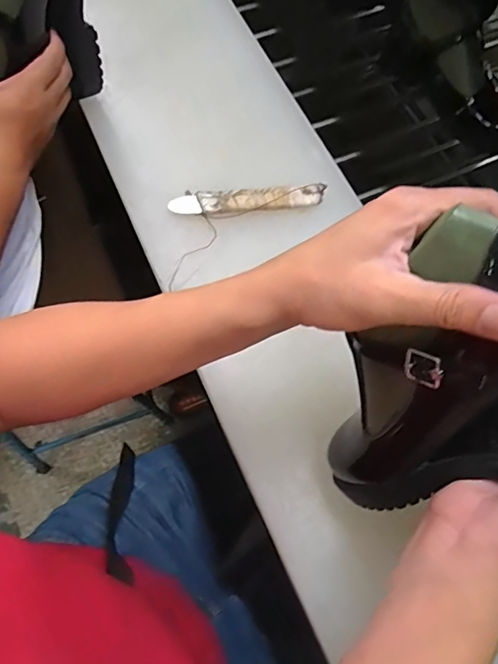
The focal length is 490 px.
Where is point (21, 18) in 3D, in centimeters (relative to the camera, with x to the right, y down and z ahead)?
(-21.3, -29.4, 46.1)

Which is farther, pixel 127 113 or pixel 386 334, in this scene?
pixel 127 113

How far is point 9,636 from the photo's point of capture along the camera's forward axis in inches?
10.49

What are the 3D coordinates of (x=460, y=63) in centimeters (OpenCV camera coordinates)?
(26.5, -33.6, 61.9)

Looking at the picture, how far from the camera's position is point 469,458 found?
0.944 feet

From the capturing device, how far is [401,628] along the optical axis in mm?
274

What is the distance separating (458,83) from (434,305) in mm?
520

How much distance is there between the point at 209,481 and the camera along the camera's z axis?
0.669m

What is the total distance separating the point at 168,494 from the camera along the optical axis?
23.09 inches

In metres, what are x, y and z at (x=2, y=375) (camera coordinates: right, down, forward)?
(-0.170, 0.030, 0.333)

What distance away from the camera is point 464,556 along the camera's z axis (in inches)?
10.37

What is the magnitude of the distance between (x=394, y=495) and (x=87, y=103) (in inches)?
21.42

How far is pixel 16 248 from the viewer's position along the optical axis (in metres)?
0.601

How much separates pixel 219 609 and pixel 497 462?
0.380 metres

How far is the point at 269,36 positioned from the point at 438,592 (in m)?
0.739

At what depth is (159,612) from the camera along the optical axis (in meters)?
0.430

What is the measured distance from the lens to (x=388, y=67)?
0.706 m

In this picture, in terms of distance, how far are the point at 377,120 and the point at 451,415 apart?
55.6 centimetres

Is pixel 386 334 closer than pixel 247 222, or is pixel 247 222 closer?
pixel 386 334

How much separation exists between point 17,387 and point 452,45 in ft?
2.085

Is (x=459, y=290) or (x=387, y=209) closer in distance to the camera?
(x=459, y=290)

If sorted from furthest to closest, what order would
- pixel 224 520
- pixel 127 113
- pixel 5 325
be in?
pixel 224 520, pixel 127 113, pixel 5 325

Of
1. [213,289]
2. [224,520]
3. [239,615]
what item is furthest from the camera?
[224,520]
